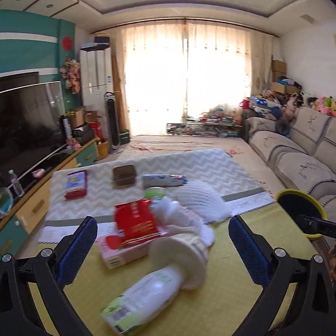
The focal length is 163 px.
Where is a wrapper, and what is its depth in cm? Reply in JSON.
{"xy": [165, 179], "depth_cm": 43.5}
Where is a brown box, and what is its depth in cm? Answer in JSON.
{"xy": [124, 174], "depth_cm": 45.6}
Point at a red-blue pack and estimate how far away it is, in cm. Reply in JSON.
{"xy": [75, 183], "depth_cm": 41.1}
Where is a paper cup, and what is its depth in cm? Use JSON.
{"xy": [183, 259], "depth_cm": 20.3}
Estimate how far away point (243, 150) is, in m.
1.97
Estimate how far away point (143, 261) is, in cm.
25.2
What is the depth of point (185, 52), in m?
2.20
